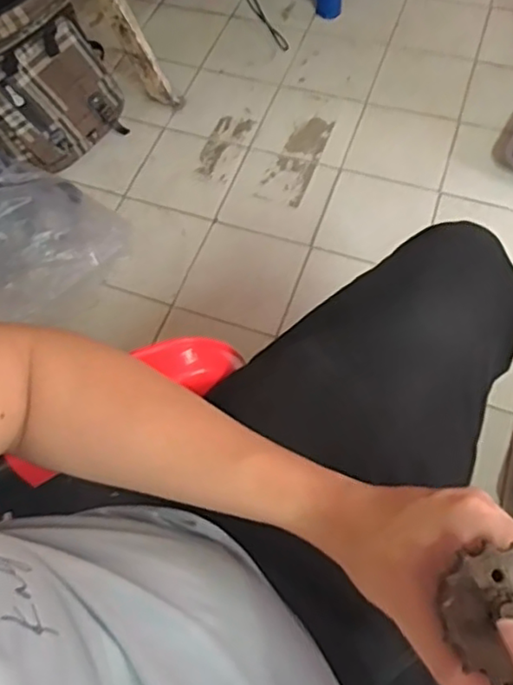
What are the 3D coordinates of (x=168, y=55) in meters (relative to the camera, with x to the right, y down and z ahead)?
(-0.201, -0.653, 1.361)

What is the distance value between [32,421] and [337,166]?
3.248 feet

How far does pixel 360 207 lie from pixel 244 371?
76.8cm

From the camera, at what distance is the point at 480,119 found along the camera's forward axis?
1254 millimetres

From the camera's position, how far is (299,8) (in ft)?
4.577

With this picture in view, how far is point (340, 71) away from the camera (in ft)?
4.328

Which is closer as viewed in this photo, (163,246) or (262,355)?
(262,355)

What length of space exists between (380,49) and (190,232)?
2.092 ft

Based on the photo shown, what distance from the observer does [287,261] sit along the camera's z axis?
1.156 meters

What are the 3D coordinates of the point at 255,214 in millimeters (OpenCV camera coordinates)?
(-3, -249, 1201)

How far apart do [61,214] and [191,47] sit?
58.4cm

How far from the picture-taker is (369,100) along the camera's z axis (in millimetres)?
1299

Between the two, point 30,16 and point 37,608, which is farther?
point 30,16

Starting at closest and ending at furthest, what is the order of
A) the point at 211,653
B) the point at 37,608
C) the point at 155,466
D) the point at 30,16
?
1. the point at 37,608
2. the point at 211,653
3. the point at 155,466
4. the point at 30,16

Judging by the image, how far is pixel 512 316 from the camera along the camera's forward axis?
0.568 metres

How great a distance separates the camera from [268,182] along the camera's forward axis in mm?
1228

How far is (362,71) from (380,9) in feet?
0.704

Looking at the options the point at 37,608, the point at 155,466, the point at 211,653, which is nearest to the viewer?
the point at 37,608

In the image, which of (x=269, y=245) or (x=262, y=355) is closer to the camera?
(x=262, y=355)

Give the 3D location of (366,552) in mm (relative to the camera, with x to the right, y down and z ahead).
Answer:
(57, 106, 349)

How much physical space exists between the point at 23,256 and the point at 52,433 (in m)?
0.684

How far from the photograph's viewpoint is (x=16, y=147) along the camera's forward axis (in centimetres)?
113.1

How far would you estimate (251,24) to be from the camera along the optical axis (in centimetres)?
138.8
